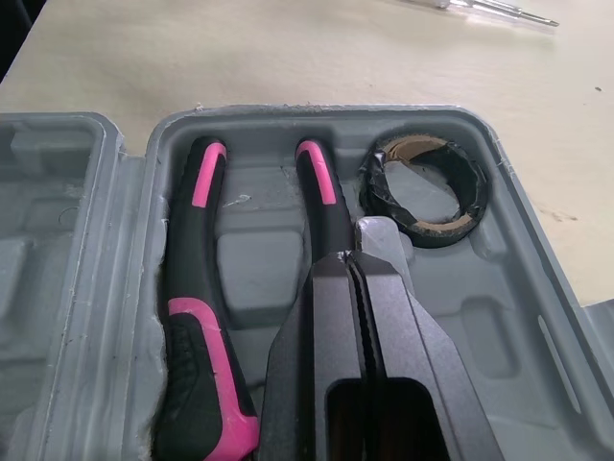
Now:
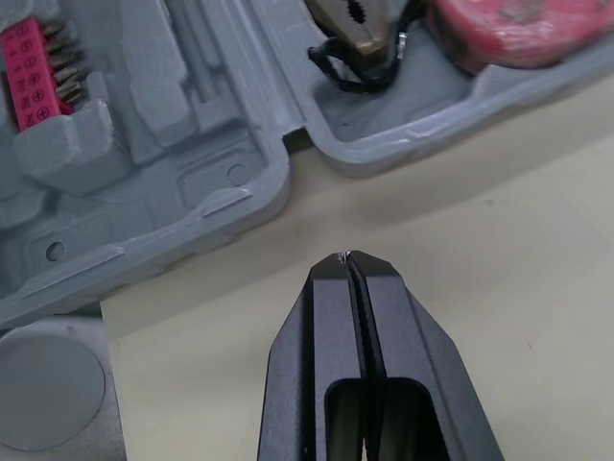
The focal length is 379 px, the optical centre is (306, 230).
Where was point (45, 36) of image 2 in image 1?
out of view
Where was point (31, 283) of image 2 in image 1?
out of view
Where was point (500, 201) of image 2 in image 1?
out of view
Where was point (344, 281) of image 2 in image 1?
on the gripper
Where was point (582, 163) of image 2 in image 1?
out of view
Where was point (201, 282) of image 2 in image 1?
out of view
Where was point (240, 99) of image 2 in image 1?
out of view
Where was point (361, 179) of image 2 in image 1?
out of view
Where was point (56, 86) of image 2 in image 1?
out of view
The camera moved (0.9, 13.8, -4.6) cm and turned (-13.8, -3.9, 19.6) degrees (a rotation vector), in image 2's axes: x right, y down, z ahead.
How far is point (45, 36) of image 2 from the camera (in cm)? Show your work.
Same point in image 1: out of view, so can't triangulate
Estimated depth ≈ 15.1 cm
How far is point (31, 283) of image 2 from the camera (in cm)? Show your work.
Same point in image 1: out of view, so can't triangulate
Estimated depth ≈ 12.4 cm
